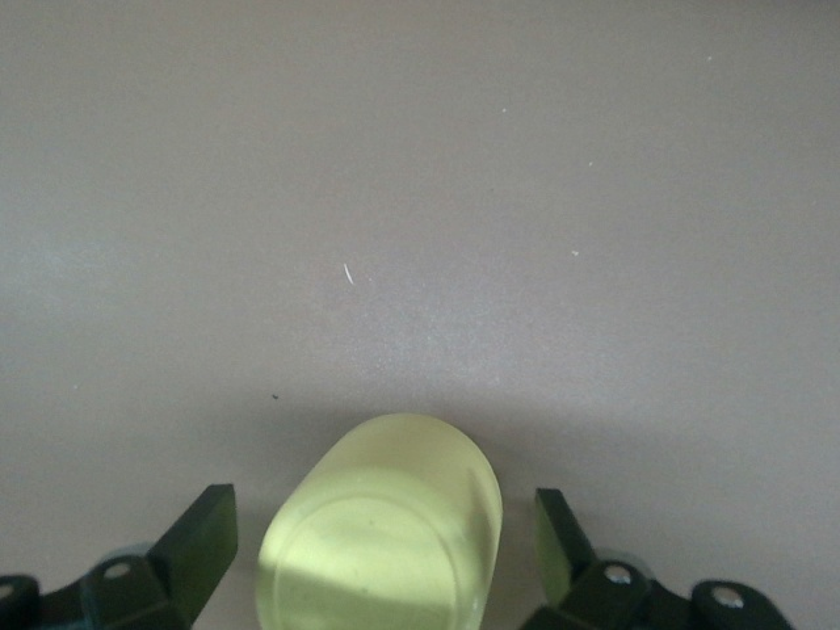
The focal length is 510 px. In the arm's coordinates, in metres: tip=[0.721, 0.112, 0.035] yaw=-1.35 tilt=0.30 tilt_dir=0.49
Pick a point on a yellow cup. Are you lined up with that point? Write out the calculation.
Yellow cup: at (383, 526)
Spot straight below the gripper: (389, 501)
Offset right in the picture: about 0.005 m
Offset up in the picture: about 0.003 m
Picture right, in the arm's axes = (cos(yaw), sin(yaw)) = (cos(-1.35), sin(-1.35)) = (0.219, -0.976)
Picture up, in the arm's axes = (-sin(yaw), cos(yaw)) = (0.976, 0.219)
Move = offset right * picture right + offset up * picture up = 0.005 * (0.219, -0.976) + 0.003 * (0.976, 0.219) = (0.004, -0.004) m
New position = tip + move = (0.721, 0.112) + (0.004, -0.004) = (0.725, 0.108) m
Distance to move = sqrt(0.004^2 + (-0.004)^2) = 0.006 m
Lined up (within 0.02 m)? 0.006 < 0.02, so yes
